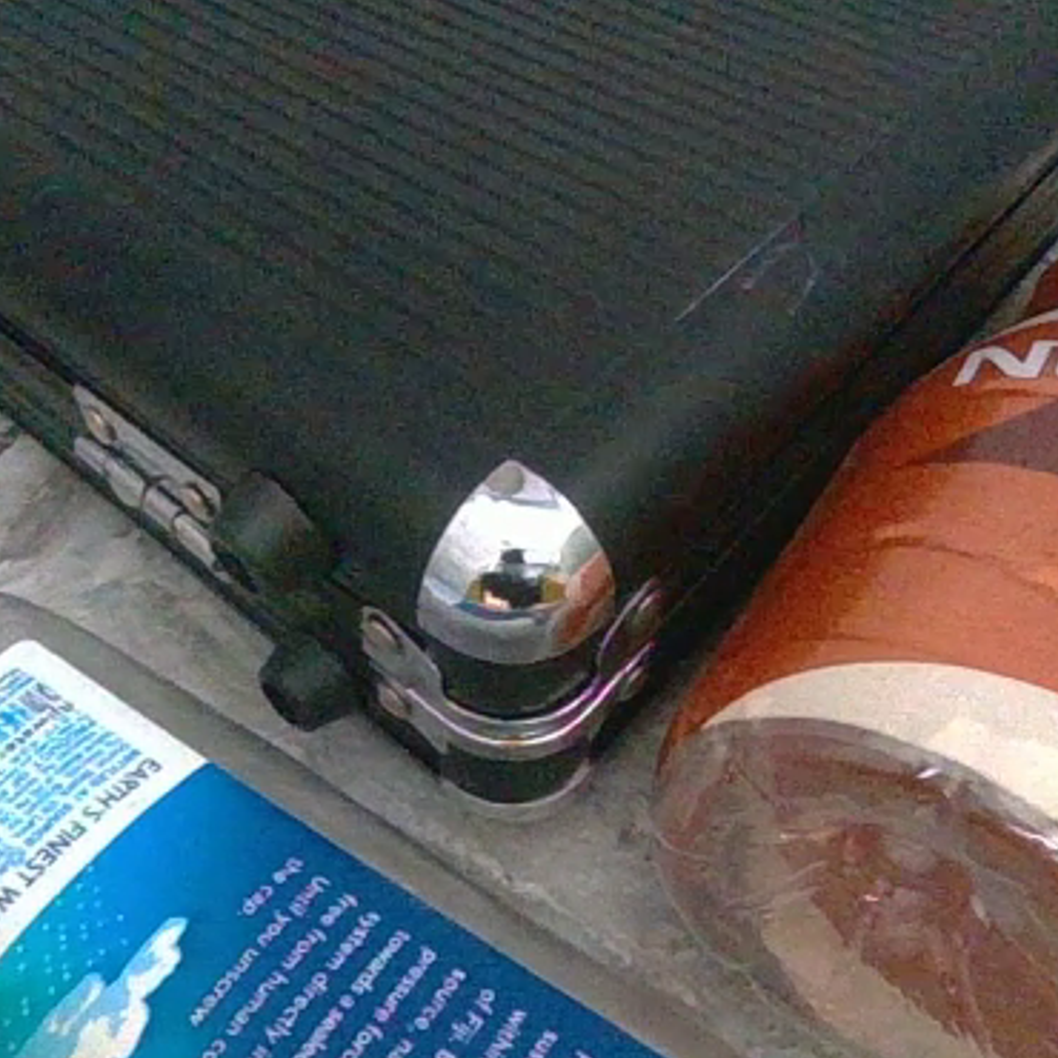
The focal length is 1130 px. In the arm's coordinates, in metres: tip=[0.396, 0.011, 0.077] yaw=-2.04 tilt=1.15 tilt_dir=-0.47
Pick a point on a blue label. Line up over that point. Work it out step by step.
Blue label: at (290, 999)
Where the gripper would land: (518, 988)
Offset right in the image ≈ -0.021 m
Offset up in the image ≈ -0.001 m
Image right, in the arm's axes = (cos(yaw), sin(yaw)) = (cos(-2.04), sin(-2.04)) = (-0.452, -0.892)
Image up, in the arm's axes = (-sin(yaw), cos(yaw)) = (0.892, -0.452)
Move = offset right × image right + offset up × image up = -0.021 × (-0.452, -0.892) + (-0.001) × (0.892, -0.452) = (0.009, 0.019) m
New position = tip + move = (0.396, 0.011) + (0.009, 0.019) = (0.405, 0.030) m
Length of the move = √(0.009² + 0.019²) = 0.021 m
Already lined up (within 0.02 m)? 0.021 ≥ 0.02, so no
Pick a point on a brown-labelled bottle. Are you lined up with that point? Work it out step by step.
Brown-labelled bottle: at (1002, 681)
Where the gripper would land: (518, 988)
Offset right in the image ≈ 0.044 m
Offset up in the image ≈ 0.024 m
Image right, in the arm's axes = (cos(yaw), sin(yaw)) = (cos(-2.04), sin(-2.04)) = (-0.452, -0.892)
Image up, in the arm's axes = (-sin(yaw), cos(yaw)) = (0.892, -0.452)
Move = offset right × image right + offset up × image up = 0.044 × (-0.452, -0.892) + 0.024 × (0.892, -0.452) = (0.002, -0.050) m
New position = tip + move = (0.396, 0.011) + (0.002, -0.050) = (0.398, -0.039) m
Length of the move = √(0.002² + (-0.050)²) = 0.050 m
Lined up (within 0.02 m)? 0.050 ≥ 0.02, so no
